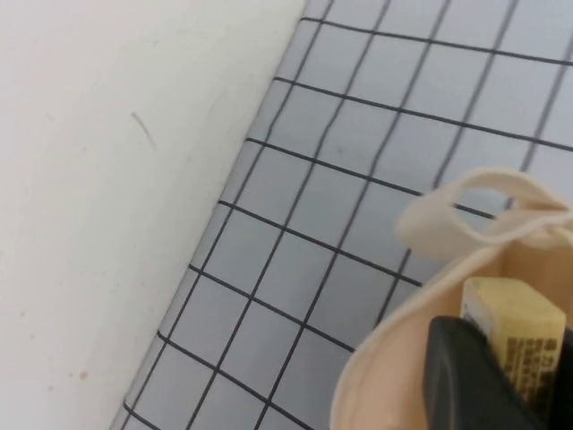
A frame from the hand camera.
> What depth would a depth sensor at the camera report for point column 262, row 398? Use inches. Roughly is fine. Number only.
14
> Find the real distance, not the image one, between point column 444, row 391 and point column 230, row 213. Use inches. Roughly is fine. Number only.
13
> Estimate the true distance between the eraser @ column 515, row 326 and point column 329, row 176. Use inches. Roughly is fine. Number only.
12
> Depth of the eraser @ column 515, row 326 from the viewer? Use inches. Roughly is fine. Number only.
4
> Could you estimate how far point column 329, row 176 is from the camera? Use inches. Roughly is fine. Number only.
16
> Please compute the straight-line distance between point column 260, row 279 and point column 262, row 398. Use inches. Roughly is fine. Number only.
3
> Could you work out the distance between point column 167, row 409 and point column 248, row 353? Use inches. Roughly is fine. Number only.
3
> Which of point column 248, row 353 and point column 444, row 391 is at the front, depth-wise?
point column 444, row 391
